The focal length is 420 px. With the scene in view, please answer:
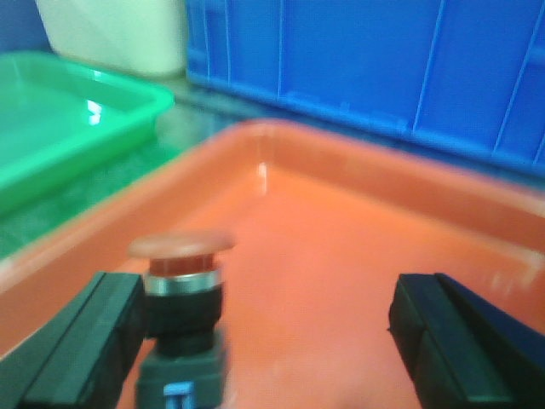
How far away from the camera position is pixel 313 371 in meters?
0.192

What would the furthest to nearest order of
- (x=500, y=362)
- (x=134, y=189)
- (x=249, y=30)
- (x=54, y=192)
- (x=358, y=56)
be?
(x=249, y=30)
(x=358, y=56)
(x=54, y=192)
(x=134, y=189)
(x=500, y=362)

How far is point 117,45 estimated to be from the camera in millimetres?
494

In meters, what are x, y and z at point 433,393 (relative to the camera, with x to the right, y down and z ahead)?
(0.030, 0.039, 0.081)

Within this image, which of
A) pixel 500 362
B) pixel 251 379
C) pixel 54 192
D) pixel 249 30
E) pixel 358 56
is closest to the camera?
pixel 500 362

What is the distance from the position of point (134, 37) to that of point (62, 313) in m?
0.453

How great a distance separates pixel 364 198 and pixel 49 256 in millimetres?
197

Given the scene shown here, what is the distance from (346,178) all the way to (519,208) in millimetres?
107

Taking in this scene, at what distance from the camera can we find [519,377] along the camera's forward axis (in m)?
0.070

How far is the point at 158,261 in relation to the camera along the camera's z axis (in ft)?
0.586

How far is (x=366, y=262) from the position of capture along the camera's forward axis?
0.817 ft

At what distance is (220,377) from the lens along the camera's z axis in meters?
0.161

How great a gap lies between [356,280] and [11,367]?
19.2 cm

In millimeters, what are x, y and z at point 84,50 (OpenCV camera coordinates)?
(-236, -176, 531)

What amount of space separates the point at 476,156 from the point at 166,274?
27.7 cm

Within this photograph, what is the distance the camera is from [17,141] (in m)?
0.376

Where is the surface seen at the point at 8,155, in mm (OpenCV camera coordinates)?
(-222, -30, 355)

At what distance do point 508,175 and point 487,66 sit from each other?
84 millimetres

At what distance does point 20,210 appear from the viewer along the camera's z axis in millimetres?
290

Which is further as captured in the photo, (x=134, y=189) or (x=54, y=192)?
(x=54, y=192)

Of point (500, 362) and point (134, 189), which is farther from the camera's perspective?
point (134, 189)

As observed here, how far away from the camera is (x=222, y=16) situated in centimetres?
42.4

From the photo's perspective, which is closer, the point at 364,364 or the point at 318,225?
the point at 364,364
